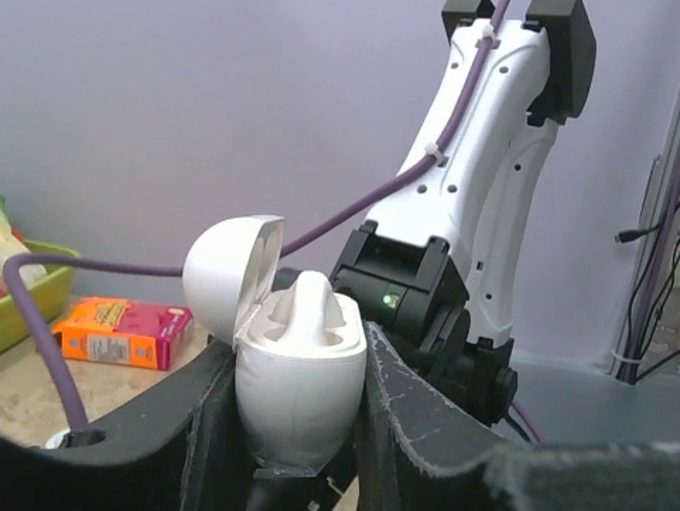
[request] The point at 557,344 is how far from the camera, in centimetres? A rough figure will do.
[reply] 79 cm
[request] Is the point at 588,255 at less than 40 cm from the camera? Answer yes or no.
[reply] no
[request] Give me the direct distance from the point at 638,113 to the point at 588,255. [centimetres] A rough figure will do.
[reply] 19 cm
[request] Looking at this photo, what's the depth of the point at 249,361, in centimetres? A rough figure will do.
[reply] 11 cm
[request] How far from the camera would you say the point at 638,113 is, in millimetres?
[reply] 694 mm
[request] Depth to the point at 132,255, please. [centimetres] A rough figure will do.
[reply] 85 cm
